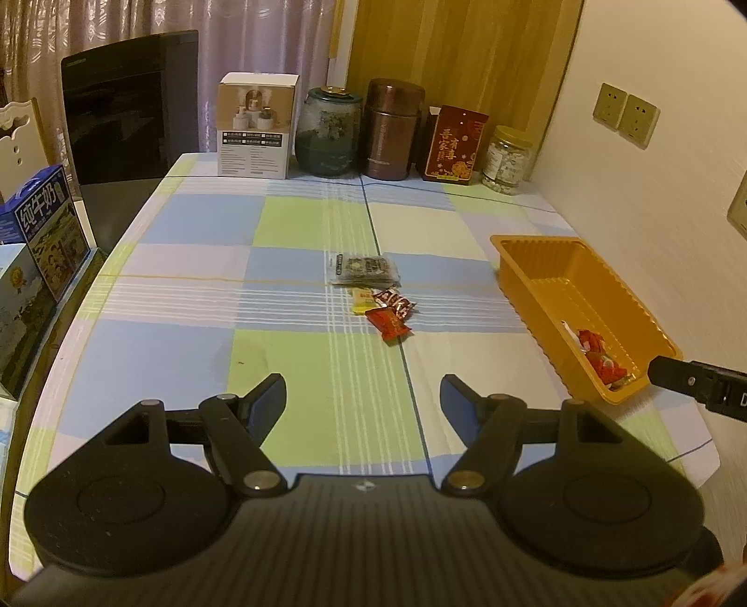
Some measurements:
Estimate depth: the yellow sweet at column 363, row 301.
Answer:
I'd say 40.1 cm.
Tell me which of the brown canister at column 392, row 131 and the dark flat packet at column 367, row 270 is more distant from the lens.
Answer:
I'd go with the brown canister.
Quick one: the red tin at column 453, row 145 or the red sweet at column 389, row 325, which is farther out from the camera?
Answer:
The red tin is deeper.
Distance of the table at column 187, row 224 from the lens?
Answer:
47.1 cm.
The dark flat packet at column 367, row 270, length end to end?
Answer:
About 8.9 cm.
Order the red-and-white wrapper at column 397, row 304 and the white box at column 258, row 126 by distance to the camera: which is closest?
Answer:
Looks like the red-and-white wrapper.
